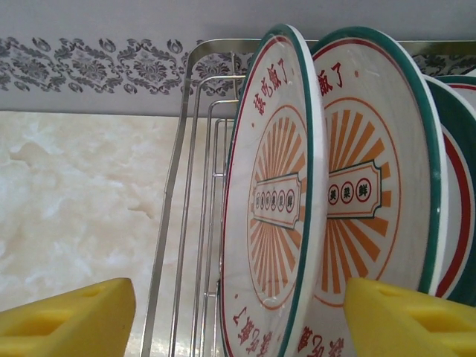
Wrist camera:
From the TCP, which is closer: the dish rack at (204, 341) or the plate at (277, 189)?
the plate

